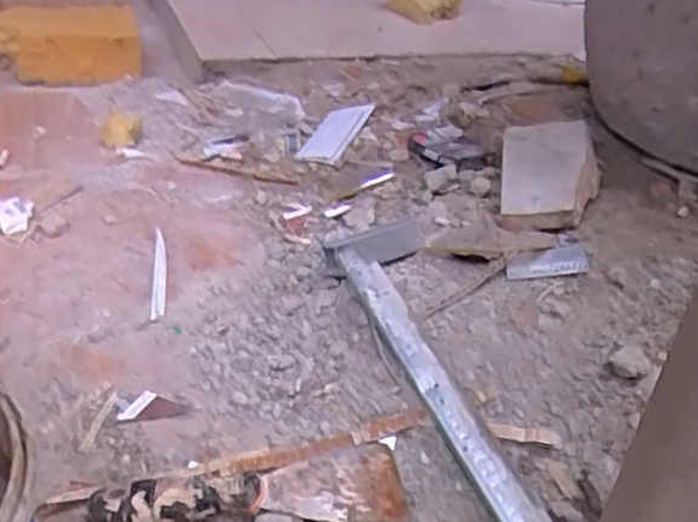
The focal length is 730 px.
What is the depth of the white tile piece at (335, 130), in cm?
94.5
